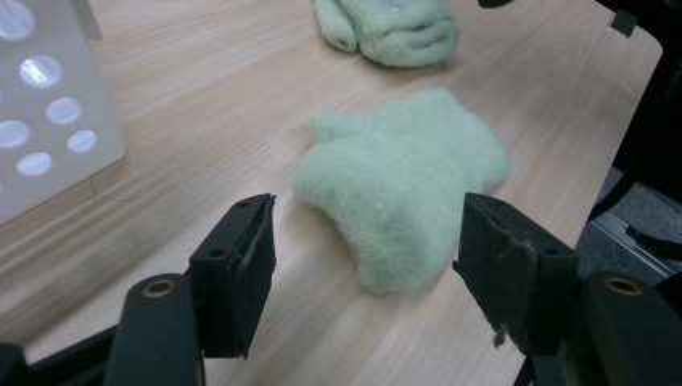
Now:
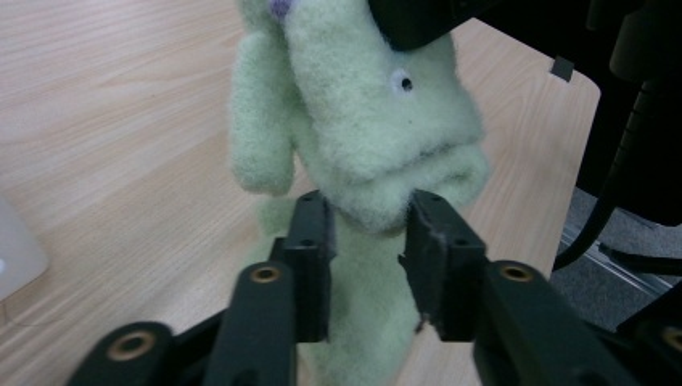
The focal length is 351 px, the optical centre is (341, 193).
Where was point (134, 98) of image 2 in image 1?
[194, 14]
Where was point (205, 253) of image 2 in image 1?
[262, 158]
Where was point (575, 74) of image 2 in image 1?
[636, 30]
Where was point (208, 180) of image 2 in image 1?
[264, 95]
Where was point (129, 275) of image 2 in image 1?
[195, 170]
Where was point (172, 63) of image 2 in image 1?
out of view
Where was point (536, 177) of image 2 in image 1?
[584, 127]
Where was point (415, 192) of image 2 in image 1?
moved
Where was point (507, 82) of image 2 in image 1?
[562, 32]
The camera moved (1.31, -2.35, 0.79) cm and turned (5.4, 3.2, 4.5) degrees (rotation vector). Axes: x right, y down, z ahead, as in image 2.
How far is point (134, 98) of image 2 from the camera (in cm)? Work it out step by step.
In image 1: (194, 14)
Lens distortion: small
Without the rotation = (194, 14) rotated by (-5.4, -3.2, -4.5) degrees = (165, 62)
Shift in y = 62 − 98 = -36 px
Pixels from centre = 62 − 193 = -131 px
Depth = (focal length × move down − pixels from centre × move ahead) / shift = (351 × (-2.35) − (-131) × 0.79) / (-36) = (-824.85 − (-103.49)) / (-36) = -721.36 / (-36) = 20.0 cm
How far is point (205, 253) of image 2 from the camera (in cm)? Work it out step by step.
In image 1: (262, 158)
Lens distortion: small
Without the rotation = (262, 158) rotated by (-5.4, -3.2, -4.5) degrees = (240, 198)
Shift in y = 198 − 253 = -55 px
Pixels from centre = 198 − 193 = 5 px
Depth = (focal length × move down − pixels from centre × move ahead) / shift = (351 × (-2.35) − 5 × 0.79) / (-55) = (-824.85 − 3.95) / (-55) = -828.8 / (-55) = 15.1 cm
